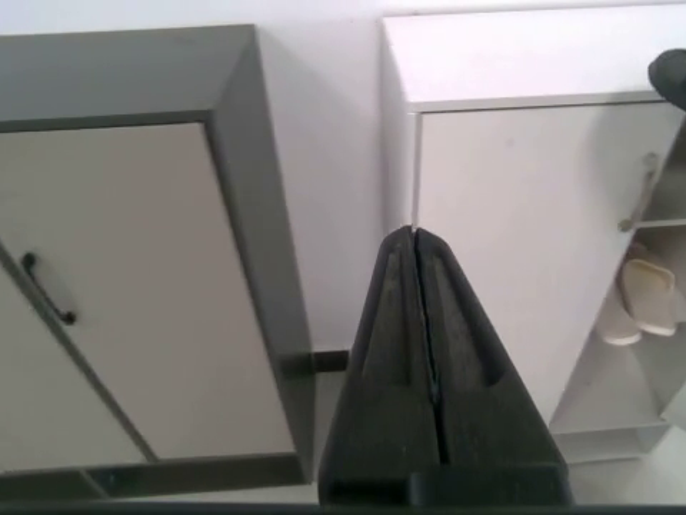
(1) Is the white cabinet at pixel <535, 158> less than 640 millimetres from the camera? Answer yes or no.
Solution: Yes.
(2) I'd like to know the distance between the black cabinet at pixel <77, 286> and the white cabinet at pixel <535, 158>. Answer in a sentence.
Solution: The straight-line distance between the black cabinet at pixel <77, 286> and the white cabinet at pixel <535, 158> is 463 millimetres.
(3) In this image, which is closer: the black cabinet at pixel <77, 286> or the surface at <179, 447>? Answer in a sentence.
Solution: Out of the black cabinet at pixel <77, 286> and the surface at <179, 447>, closest to the camera is the black cabinet at pixel <77, 286>.
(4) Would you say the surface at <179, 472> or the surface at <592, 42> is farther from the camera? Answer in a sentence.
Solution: Between the surface at <592, 42> and the surface at <179, 472>, the one that lies farther from the camera is the surface at <179, 472>.
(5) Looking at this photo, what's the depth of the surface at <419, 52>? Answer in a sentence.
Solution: Measured from the camera, the surface at <419, 52> is 454 millimetres away.
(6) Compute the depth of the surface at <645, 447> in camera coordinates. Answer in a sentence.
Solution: In camera coordinates, the surface at <645, 447> has a depth of 774 millimetres.
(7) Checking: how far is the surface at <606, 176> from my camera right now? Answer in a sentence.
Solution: The surface at <606, 176> has a depth from the camera of 408 millimetres.
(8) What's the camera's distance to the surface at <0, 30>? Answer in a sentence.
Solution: The distance between the lens and the surface at <0, 30> is 573 millimetres.
